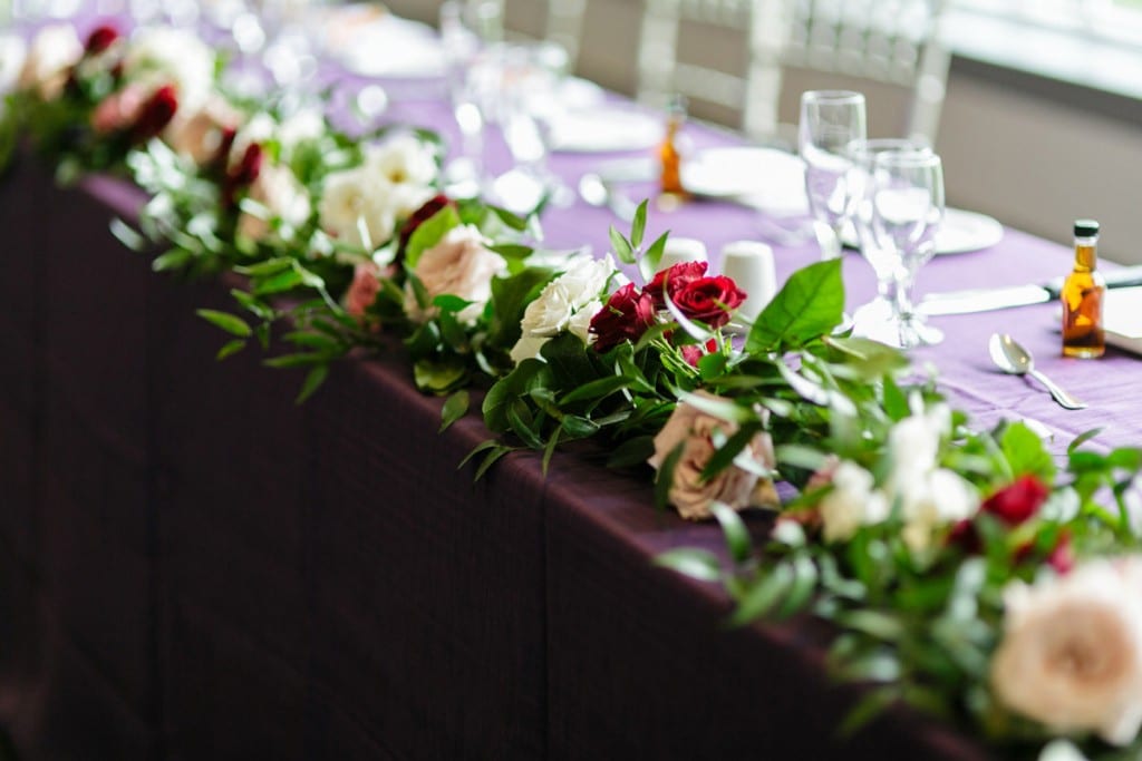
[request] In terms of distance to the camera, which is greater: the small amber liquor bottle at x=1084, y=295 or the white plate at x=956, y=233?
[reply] the white plate
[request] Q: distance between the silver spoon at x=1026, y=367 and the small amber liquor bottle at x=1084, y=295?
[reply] about 0.09 m
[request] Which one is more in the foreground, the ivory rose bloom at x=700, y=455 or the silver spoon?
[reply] the ivory rose bloom
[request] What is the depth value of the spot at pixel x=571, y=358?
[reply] about 1.78 m
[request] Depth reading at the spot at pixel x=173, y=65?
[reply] about 2.96 m
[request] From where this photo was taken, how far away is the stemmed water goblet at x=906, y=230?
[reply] about 1.99 m
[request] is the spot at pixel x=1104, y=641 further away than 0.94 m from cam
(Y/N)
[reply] Y
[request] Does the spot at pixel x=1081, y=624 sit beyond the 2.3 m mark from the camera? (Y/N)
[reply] N
